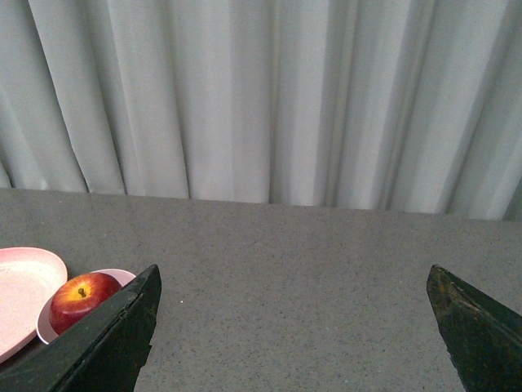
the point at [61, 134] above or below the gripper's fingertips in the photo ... above
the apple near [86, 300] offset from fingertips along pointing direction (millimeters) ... 175
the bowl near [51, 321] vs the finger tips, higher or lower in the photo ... lower
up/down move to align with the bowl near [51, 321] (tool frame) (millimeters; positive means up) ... -221
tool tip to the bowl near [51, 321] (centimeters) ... 36.3
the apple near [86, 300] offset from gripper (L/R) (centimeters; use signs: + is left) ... +20.1
